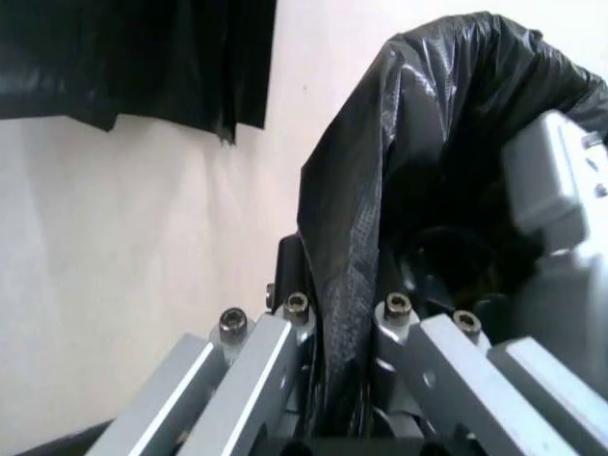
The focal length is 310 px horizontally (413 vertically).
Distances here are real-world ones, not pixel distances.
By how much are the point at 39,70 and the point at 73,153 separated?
10.1cm

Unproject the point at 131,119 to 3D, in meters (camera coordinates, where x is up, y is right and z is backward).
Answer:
(0.097, -0.205, -0.366)

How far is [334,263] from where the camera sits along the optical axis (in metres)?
0.100

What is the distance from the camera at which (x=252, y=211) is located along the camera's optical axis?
1.607 ft

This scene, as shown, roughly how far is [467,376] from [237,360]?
50mm

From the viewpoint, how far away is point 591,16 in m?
0.764

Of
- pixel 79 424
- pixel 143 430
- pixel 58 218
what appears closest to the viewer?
pixel 143 430

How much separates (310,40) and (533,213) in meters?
0.370

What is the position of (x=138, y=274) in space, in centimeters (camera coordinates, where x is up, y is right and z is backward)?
(-4.8, -22.9, -42.6)

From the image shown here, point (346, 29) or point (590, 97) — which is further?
point (346, 29)

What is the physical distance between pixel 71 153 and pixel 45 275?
0.119 metres

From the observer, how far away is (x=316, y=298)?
0.102 meters

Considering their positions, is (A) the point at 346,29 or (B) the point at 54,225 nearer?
(B) the point at 54,225

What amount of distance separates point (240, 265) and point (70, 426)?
30.2cm

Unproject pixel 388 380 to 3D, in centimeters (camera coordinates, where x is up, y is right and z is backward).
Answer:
(-3.3, 2.5, -9.0)

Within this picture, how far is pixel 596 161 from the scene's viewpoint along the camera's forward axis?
158 millimetres

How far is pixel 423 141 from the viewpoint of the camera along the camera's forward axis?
5.49 inches

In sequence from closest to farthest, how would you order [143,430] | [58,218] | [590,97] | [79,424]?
[143,430], [590,97], [58,218], [79,424]

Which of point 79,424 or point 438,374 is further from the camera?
point 79,424

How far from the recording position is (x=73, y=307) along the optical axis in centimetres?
39.6

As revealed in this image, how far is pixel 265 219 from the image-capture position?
50.5 cm

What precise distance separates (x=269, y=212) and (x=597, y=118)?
398mm

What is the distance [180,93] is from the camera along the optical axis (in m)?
0.373
